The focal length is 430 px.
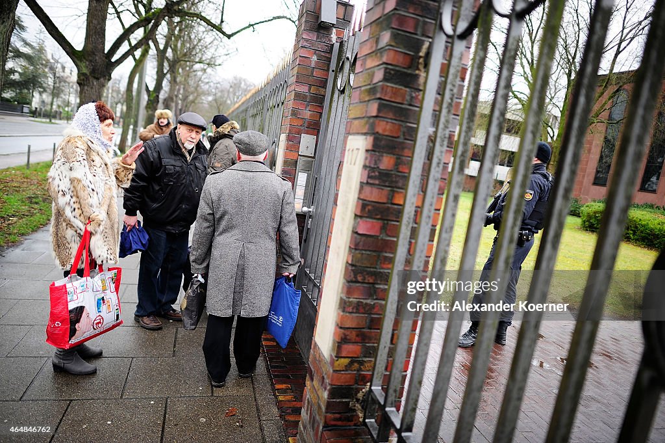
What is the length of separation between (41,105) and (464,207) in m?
59.6

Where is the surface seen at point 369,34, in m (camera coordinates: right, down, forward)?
(0.20, -1.00, 2.29)

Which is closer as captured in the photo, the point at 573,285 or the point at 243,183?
the point at 243,183

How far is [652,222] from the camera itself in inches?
507

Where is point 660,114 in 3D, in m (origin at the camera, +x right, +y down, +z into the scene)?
(10.34, -3.37, 13.52)

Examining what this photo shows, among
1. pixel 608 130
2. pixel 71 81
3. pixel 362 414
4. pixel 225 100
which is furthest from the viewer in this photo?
pixel 71 81

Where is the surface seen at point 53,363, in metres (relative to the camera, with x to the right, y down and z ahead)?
(-2.08, 1.05, 3.20)

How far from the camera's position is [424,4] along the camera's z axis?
2006 mm

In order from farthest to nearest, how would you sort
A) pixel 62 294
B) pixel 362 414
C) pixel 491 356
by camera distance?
pixel 491 356 → pixel 62 294 → pixel 362 414

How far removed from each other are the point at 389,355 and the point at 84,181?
2467 mm

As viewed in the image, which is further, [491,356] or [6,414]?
[491,356]

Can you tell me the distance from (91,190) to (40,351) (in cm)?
143

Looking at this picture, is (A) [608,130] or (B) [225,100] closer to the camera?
(A) [608,130]

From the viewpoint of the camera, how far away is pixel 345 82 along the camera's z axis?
3.74 m

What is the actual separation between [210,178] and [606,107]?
52.7ft

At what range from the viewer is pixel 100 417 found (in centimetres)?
277

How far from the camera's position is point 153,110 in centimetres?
1941

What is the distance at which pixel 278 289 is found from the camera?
11.3ft

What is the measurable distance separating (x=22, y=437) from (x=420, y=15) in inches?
125

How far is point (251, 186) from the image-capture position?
3.18 m

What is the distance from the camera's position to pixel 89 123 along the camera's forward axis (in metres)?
3.30

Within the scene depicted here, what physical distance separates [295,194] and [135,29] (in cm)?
808

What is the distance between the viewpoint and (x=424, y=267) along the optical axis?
7.25 ft
